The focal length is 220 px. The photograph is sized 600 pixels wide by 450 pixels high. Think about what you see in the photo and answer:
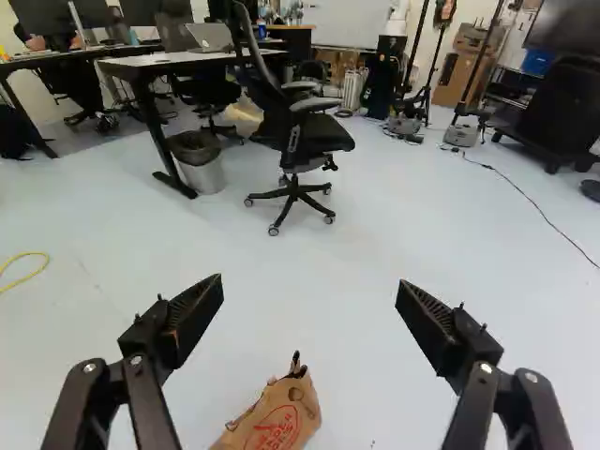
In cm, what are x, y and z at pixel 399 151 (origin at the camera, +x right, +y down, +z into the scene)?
(102.7, -95.2, 246.9)

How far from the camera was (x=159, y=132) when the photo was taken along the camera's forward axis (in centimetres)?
143.5

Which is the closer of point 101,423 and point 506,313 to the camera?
point 101,423

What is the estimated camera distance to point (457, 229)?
1502 millimetres

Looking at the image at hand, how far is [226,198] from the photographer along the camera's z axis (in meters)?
1.78

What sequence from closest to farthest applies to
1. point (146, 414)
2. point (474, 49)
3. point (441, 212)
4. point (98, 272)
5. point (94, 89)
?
point (146, 414) → point (98, 272) → point (441, 212) → point (94, 89) → point (474, 49)

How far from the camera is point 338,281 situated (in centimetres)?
119.6

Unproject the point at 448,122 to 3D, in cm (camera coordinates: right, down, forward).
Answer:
(210.8, -171.4, 327.4)

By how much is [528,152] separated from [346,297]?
3.01 metres

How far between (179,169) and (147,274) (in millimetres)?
1046

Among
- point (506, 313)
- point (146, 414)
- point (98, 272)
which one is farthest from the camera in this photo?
point (98, 272)

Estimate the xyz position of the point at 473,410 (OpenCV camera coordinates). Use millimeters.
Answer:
(66, 69, 85)

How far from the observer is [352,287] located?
3.839 ft

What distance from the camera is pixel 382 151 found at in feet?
8.10

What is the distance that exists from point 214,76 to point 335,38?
3.15 m

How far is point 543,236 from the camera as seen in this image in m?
1.45

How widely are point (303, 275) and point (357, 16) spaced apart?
457.2 centimetres

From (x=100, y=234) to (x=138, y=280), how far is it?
1.933ft

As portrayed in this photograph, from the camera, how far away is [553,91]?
6.431 feet

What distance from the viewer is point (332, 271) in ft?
4.09

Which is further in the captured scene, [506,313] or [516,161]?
[516,161]

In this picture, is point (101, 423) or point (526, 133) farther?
point (526, 133)

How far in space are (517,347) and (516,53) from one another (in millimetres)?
4093
